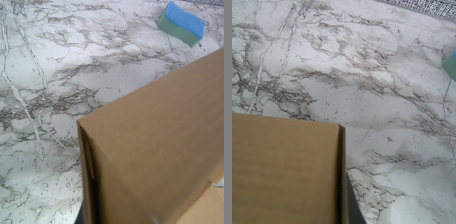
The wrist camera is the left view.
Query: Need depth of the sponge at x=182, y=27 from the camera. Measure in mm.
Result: 306 mm.
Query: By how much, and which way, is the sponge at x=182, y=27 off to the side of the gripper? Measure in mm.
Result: Right: 211 mm.
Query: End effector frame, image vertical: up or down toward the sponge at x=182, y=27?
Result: Up.
